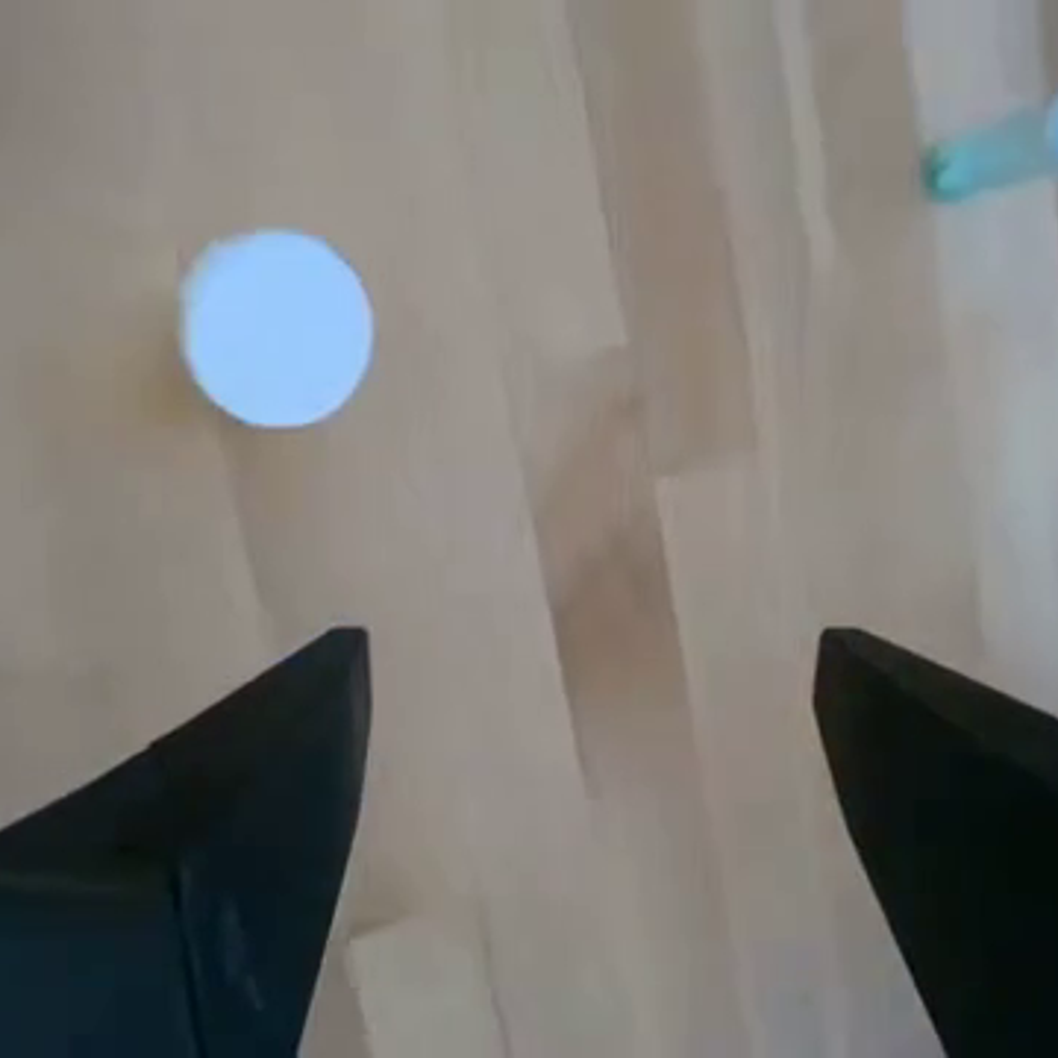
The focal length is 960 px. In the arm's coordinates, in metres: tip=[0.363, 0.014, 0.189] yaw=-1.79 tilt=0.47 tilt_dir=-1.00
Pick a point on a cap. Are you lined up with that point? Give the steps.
Cap: pixel (277, 324)
Where the gripper would land: (315, 560)
Error right in the picture ≈ -0.020 m
Error up in the picture ≈ 0.059 m
Picture right, in the arm's axes = (cos(yaw), sin(yaw)) = (cos(-1.79), sin(-1.79)) = (-0.217, -0.976)
Picture up, in the arm's axes = (-sin(yaw), cos(yaw)) = (0.976, -0.217)
Move = error right × picture right + error up × picture up = -0.020 × (-0.217, -0.976) + 0.059 × (0.976, -0.217) = (0.062, 0.007) m
New position = tip + move = (0.363, 0.014) + (0.062, 0.007) = (0.425, 0.021) m
Length of the move = √(0.062² + 0.007²) = 0.062 m
Lined up (within 0.02 m)? 0.062 ≥ 0.02, so no
